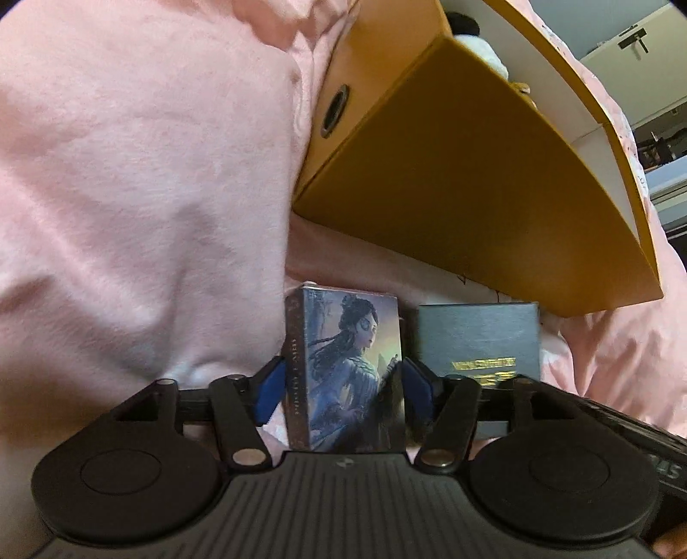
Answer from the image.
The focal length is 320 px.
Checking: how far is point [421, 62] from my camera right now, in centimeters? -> Estimated at 6.9 cm.
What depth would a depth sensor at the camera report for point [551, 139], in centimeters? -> Roughly 7.9 cm.
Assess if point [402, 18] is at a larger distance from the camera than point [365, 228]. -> No
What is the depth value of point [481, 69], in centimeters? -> Looks like 6.5 cm.
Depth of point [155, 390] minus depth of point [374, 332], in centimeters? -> That's about -6.8 cm.
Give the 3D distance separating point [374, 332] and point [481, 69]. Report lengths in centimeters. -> Roughly 11.6 cm.
